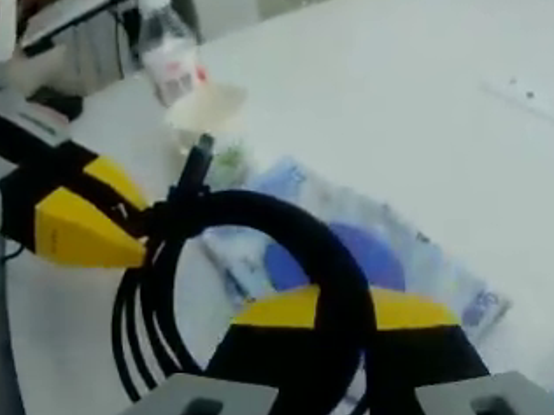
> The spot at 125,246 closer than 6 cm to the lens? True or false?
false
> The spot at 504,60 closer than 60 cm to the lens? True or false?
true
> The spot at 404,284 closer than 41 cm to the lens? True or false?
true
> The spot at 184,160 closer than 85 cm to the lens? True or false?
true
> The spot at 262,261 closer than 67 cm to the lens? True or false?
true
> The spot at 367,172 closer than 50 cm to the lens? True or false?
true
